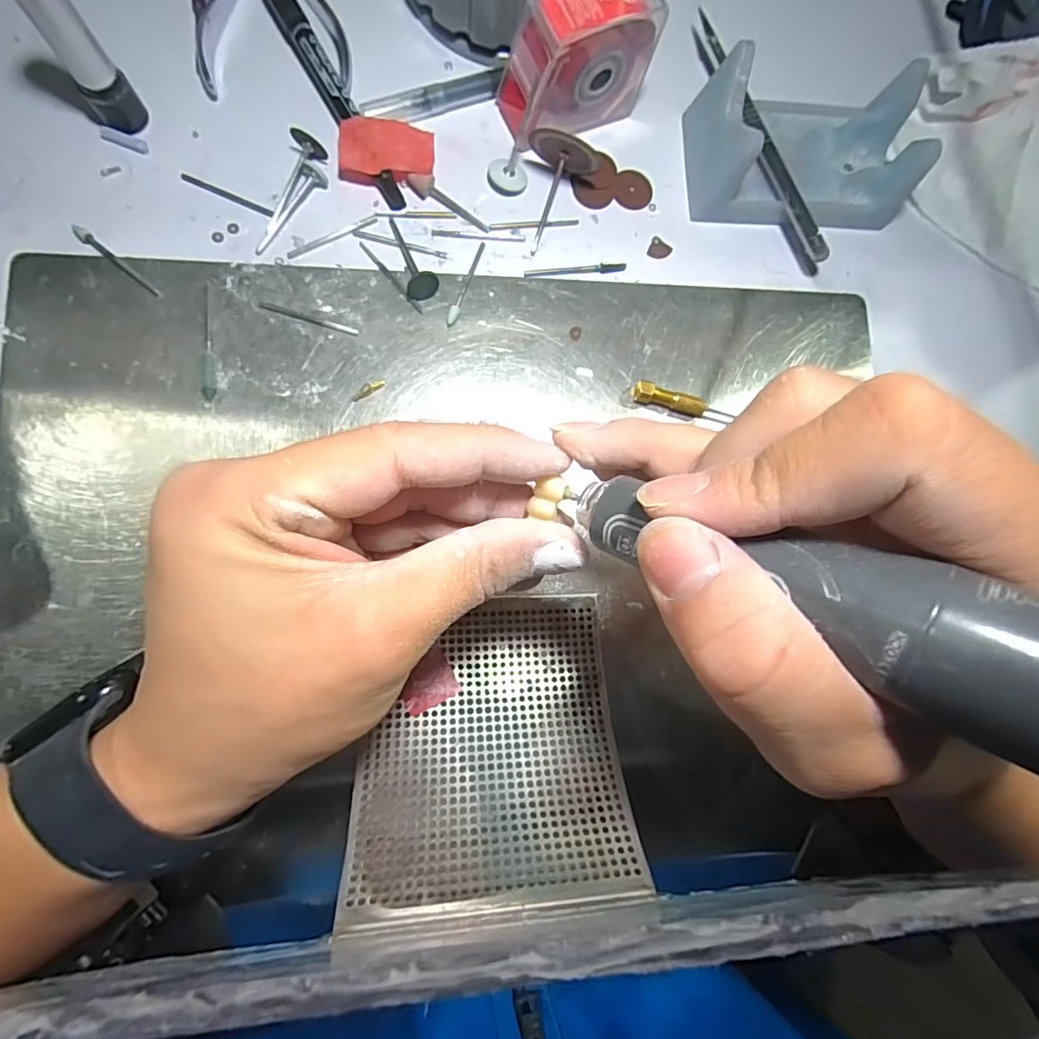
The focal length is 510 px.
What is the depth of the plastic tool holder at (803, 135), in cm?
24.8
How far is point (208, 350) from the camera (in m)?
0.22
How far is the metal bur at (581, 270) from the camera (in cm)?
24.6
